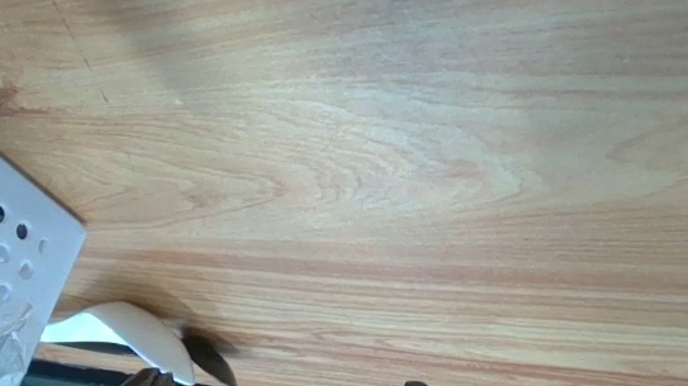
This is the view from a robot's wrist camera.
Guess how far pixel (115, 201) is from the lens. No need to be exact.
23 cm

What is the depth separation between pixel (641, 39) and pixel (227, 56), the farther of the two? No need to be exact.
3 cm

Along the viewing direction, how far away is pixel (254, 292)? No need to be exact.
26 cm

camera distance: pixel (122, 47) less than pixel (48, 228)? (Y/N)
Y

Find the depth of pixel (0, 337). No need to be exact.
20 cm

